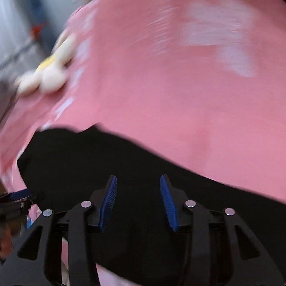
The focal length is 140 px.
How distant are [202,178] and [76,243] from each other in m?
0.171

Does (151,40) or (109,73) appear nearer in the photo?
(151,40)

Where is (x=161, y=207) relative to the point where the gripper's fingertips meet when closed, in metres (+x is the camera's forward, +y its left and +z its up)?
(0.039, -0.028, -0.048)

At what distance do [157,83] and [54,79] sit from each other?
54.6 centimetres

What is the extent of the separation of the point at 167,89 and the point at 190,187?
0.264 meters

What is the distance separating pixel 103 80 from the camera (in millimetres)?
426

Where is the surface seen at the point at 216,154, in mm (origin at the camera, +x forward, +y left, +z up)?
(208, -127, -19)

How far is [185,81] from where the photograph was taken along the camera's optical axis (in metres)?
0.318

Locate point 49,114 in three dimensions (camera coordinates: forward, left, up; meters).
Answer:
(0.526, 0.444, 0.139)

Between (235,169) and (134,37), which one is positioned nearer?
(235,169)

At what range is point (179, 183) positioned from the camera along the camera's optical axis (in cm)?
17.9

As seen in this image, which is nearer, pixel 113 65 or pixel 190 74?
pixel 190 74

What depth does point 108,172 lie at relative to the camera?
21.7cm

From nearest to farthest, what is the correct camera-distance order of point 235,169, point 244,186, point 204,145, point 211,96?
point 244,186 → point 235,169 → point 204,145 → point 211,96

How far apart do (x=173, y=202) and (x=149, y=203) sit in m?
0.102

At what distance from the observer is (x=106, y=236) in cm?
15.1

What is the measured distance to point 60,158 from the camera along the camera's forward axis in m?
0.255

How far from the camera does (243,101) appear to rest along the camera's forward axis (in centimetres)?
24.0

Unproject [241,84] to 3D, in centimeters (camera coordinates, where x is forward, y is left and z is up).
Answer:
(24.6, -24.4, 14.4)

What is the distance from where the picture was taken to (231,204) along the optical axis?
13.4 centimetres

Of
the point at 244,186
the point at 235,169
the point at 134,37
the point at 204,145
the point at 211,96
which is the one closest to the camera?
the point at 244,186

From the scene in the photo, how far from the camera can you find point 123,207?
0.179 meters

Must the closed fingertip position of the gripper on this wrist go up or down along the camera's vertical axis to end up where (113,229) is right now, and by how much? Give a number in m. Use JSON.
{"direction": "down", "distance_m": 0.083}

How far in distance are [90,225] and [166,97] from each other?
0.334 meters

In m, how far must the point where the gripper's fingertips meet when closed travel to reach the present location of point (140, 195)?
0.067

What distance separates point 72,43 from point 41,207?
72.8 cm

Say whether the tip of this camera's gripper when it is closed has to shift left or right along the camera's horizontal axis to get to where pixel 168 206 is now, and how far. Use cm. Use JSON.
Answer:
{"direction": "right", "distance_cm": 2.1}
